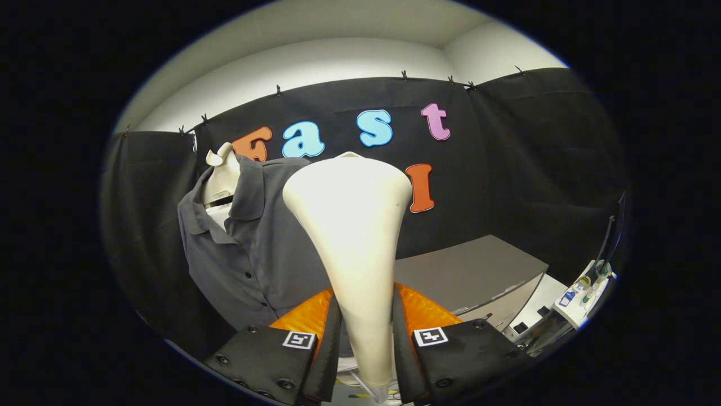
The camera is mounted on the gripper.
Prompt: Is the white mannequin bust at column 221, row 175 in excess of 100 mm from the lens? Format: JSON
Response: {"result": true}

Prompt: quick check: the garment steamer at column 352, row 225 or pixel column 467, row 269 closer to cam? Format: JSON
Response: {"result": "garment steamer at column 352, row 225"}

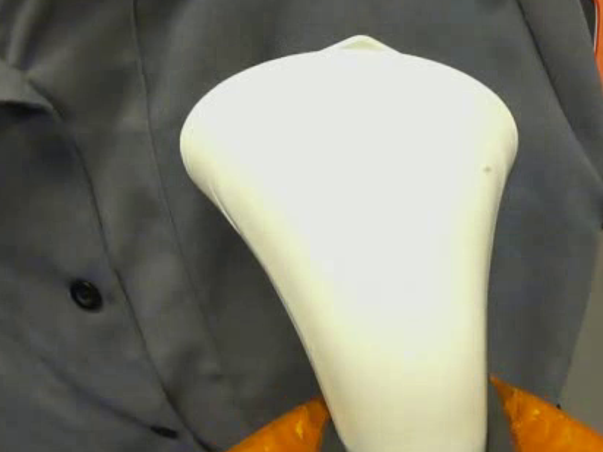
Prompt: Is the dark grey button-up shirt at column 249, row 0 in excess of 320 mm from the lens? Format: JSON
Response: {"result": false}

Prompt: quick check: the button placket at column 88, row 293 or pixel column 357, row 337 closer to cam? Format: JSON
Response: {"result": "pixel column 357, row 337"}

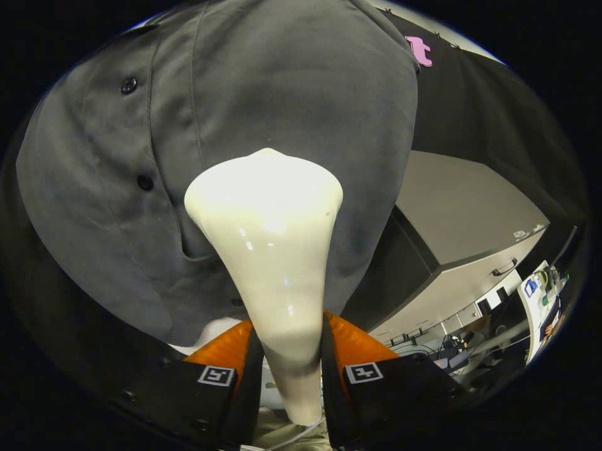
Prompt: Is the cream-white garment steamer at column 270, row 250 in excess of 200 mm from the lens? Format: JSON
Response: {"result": false}

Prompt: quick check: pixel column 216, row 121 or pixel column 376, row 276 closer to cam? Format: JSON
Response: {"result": "pixel column 216, row 121"}

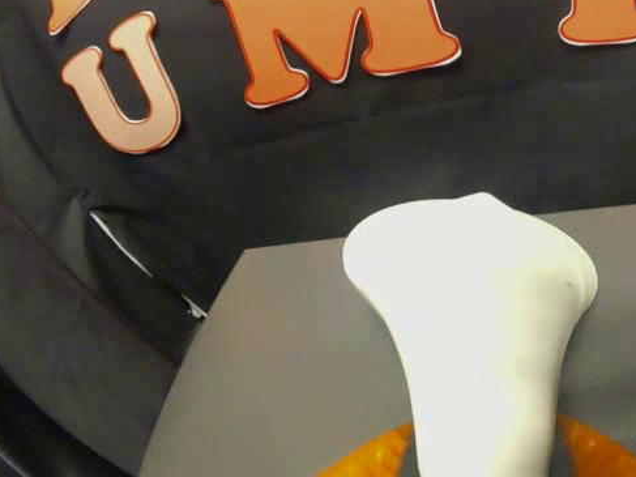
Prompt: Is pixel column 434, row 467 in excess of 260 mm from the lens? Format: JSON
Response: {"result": false}

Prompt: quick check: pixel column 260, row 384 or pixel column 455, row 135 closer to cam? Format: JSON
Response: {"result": "pixel column 260, row 384"}

